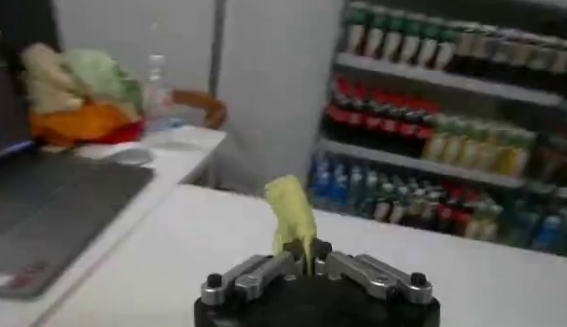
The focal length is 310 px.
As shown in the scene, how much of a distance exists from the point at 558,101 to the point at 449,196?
55.4 cm

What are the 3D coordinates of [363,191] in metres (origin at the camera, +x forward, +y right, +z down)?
(1.401, 0.364, 0.131)

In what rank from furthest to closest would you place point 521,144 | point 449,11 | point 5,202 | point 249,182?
point 249,182
point 449,11
point 521,144
point 5,202

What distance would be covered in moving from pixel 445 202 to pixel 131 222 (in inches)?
52.20

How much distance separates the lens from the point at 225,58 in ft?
6.021

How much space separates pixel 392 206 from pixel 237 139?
1.048m

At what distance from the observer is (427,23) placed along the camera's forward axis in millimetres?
1207

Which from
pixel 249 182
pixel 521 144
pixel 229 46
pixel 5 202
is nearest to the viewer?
pixel 5 202

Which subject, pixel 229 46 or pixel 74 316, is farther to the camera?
pixel 229 46

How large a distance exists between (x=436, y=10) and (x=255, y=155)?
1.257 meters

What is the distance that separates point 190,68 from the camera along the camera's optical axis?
1881mm

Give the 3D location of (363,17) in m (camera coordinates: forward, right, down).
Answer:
(1.215, 0.313, -0.573)

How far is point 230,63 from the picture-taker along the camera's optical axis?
1841 mm

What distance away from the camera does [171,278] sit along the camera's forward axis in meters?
0.409

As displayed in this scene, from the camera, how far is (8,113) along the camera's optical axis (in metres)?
0.587

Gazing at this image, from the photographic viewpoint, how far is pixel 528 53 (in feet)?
3.896

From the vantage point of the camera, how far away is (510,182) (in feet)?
4.321

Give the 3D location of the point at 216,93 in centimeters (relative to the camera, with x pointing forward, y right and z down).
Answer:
(191.5, -41.1, -42.7)

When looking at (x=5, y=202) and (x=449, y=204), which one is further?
(x=449, y=204)

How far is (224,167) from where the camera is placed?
2.080 meters

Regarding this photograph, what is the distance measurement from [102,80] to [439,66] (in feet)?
3.914

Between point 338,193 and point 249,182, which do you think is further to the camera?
point 249,182

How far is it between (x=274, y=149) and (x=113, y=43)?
3.837 ft
